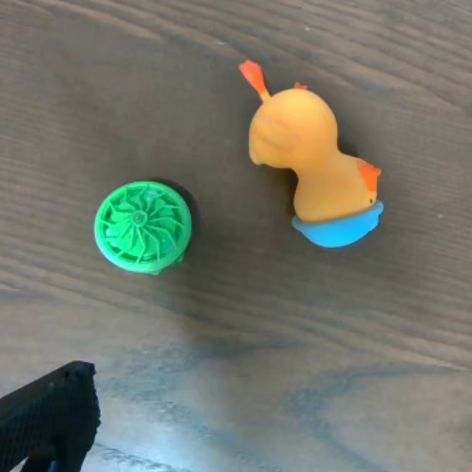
Seen from the camera, does reaching the green round toy located at x=143, y=213 from its right put the hand between the orange duck toy located at x=293, y=130 and the green round toy located at x=143, y=213? -> yes
Sideways bump of the green round toy located at x=143, y=213 with the gripper: trailing edge is left or right, camera view? -> right
